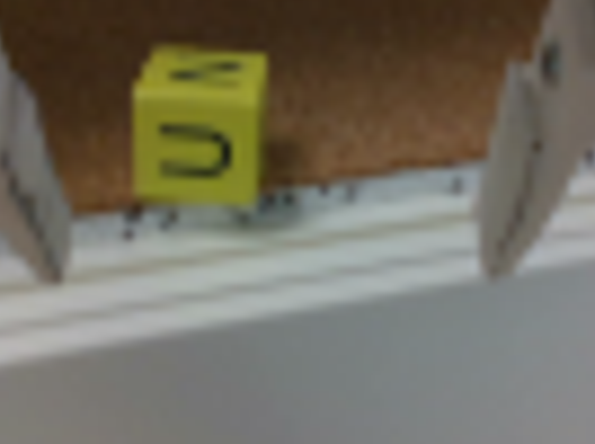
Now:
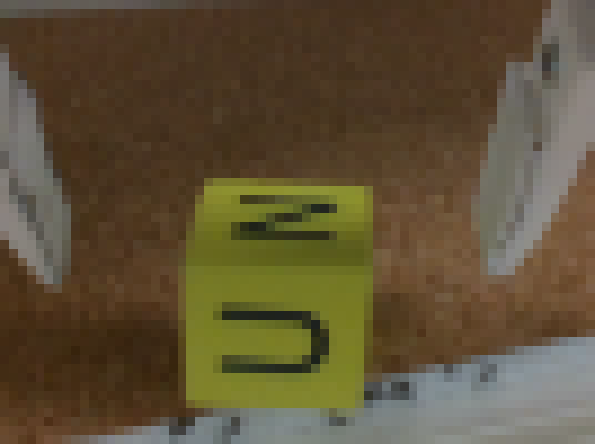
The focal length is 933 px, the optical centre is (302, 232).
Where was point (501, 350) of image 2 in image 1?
[360, 174]
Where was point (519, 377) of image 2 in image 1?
[375, 196]
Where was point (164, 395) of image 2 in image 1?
[122, 193]
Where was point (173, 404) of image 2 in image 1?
[128, 198]
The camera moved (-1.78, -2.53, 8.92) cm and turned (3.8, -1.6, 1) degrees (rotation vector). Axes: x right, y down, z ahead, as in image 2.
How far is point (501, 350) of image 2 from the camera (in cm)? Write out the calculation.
Match in image 1: (360, 174)
Lens distortion: small
With the camera's turn undone = (360, 174) rotated by (-3.8, 1.6, -1) degrees = (386, 235)
Disparity in x = 386 - 501 = -115 px
Pixels from centre = 386 - 302 = 84 px
Depth = (focal length · move right - pixels from centre · move ahead) / disparity = (933 · (-1.78) - 84 · 8.92) / (-115) = (-1660.74 - 749.28) / (-115) = -2410.02 / (-115) = 21.0 cm
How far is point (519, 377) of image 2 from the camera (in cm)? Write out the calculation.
Match in image 1: (375, 196)
Lens distortion: small
With the camera's turn undone = (375, 196) rotated by (-3.8, 1.6, -1) degrees = (401, 256)
Disparity in y = 256 - 377 = -121 px
Pixels from centre = 256 - 232 = 24 px
Depth = (focal length · move down - pixels from centre · move ahead) / disparity = (933 · (-2.53) - 24 · 8.92) / (-121) = (-2360.49 - 214.08) / (-121) = -2574.57 / (-121) = 21.3 cm
